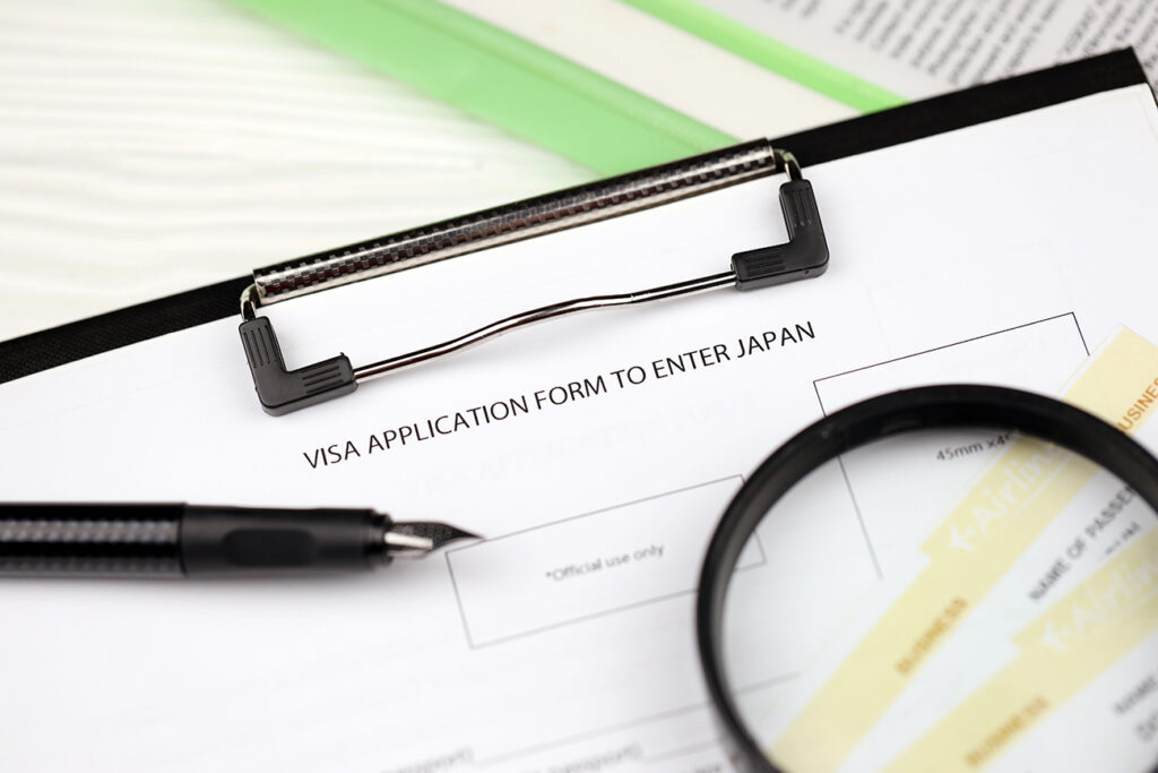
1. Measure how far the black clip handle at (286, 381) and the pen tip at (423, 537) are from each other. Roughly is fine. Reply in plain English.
I'd say 41 mm.
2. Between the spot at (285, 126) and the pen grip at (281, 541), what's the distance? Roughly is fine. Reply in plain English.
I'd say 99 mm.
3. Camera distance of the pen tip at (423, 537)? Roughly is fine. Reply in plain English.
Depth: 272 mm.
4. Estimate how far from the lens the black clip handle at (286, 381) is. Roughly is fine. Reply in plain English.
291 mm from the camera.
